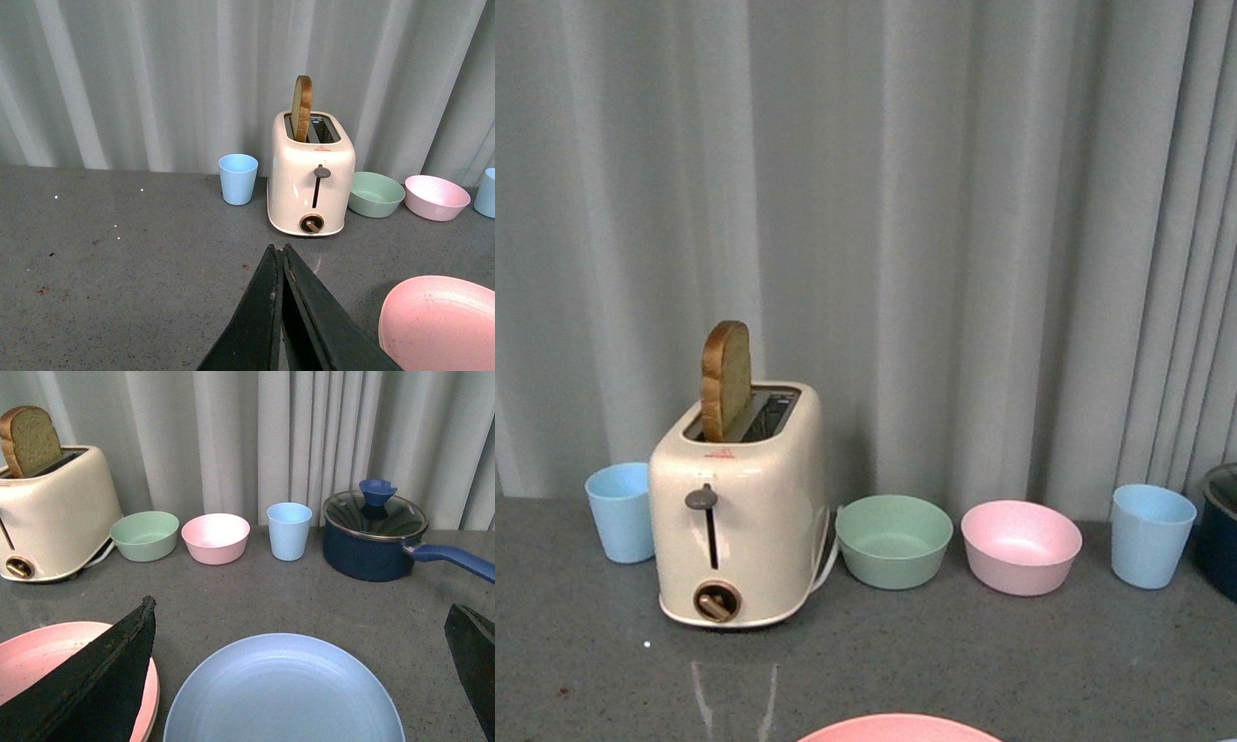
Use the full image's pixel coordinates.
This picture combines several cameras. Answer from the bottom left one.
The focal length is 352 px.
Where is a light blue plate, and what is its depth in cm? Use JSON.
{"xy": [283, 694], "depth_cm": 37.9}
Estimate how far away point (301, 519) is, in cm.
61.3
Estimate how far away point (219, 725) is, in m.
0.35
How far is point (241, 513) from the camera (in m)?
0.72
